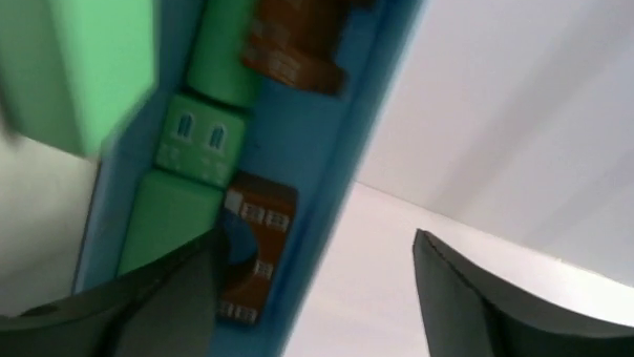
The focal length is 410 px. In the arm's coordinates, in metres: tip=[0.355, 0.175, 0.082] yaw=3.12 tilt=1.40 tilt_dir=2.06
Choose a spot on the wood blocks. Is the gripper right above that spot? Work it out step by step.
Wood blocks: at (199, 133)
Spot straight below the gripper: (137, 179)
Gap right in the picture ~ 0.019 m
Gap up in the picture ~ -0.012 m, after correcting for the viewing angle (in raw pixels, the point is above the landing spot)
Picture right, in the arm's axes = (cos(yaw), sin(yaw)) = (cos(3.12), sin(3.12)) = (-1.000, 0.022)
Picture up, in the arm's axes = (-sin(yaw), cos(yaw)) = (-0.022, -1.000)
Move = gap right * picture right + gap up * picture up = 0.019 * (-1.000, 0.022) + (-0.012) * (-0.022, -1.000) = (-0.019, 0.012) m
New position = tip + move = (0.355, 0.175) + (-0.019, 0.012) = (0.336, 0.187) m
Length of the move = sqrt((-0.019)**2 + 0.012**2) = 0.022 m
Lined up (within 0.02 m)? 0.022 >= 0.02, so no
